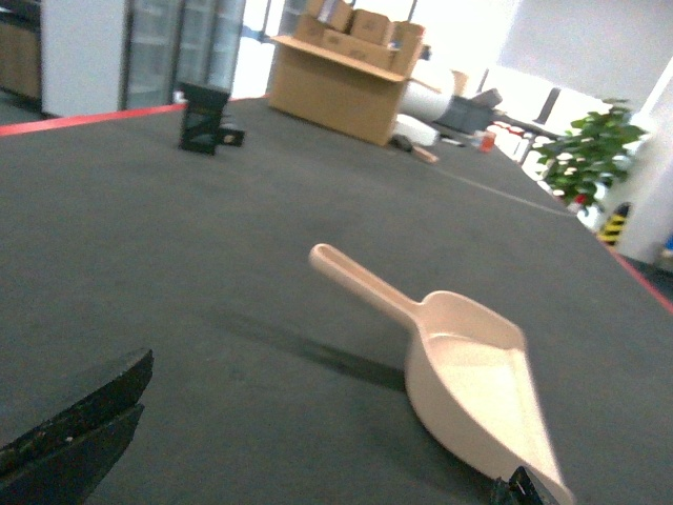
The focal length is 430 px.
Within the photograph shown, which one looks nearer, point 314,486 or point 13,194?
point 314,486

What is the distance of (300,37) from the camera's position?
4.941 feet

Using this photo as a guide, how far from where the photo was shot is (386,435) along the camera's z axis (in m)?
0.357

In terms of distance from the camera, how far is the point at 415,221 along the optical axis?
36.72 inches

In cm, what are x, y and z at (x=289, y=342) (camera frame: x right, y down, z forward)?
(-5.8, 7.9, 42.4)

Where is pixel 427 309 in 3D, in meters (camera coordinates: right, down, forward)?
(0.084, 0.049, 0.446)

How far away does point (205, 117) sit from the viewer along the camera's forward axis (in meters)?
0.860

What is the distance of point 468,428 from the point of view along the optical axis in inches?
12.71

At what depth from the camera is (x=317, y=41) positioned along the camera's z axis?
1.482 meters

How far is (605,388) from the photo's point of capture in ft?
1.819

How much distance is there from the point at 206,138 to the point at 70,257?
494 millimetres

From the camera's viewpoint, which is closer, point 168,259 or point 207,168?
point 168,259

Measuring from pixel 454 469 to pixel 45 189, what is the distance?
588 millimetres

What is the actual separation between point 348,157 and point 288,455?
107.3cm

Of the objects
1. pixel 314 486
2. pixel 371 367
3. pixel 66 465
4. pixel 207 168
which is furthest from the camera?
pixel 207 168

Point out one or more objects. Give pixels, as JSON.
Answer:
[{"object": "tray", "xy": [473, 378]}]

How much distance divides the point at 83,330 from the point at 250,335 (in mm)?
142

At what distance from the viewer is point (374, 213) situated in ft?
2.955
